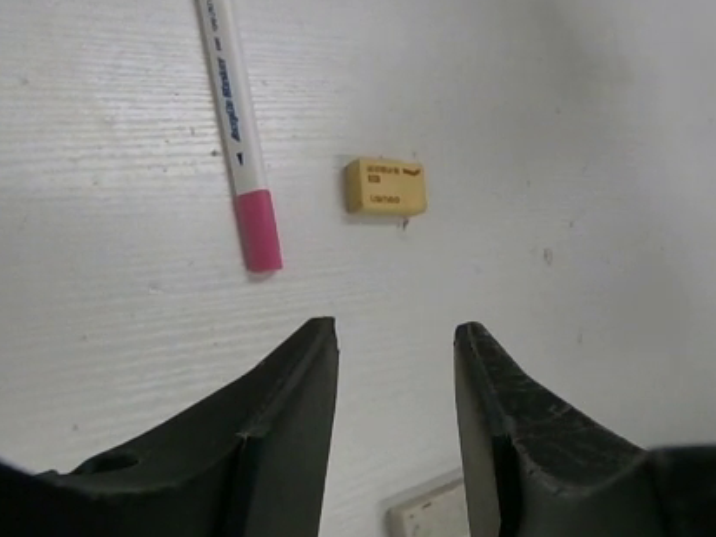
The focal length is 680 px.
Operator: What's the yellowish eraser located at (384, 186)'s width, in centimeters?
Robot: About 2.4 centimeters.
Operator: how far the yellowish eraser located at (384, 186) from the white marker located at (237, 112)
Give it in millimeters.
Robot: It comes to 66 millimeters.
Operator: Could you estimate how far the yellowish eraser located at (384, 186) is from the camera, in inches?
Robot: 11.2 inches from the camera.
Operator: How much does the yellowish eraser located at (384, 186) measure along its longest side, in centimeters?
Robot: Around 3.6 centimeters, longest side.
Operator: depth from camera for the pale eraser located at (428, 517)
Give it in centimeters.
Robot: I'd say 28.3 centimeters.
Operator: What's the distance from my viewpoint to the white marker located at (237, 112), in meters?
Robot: Estimated at 0.255 meters.
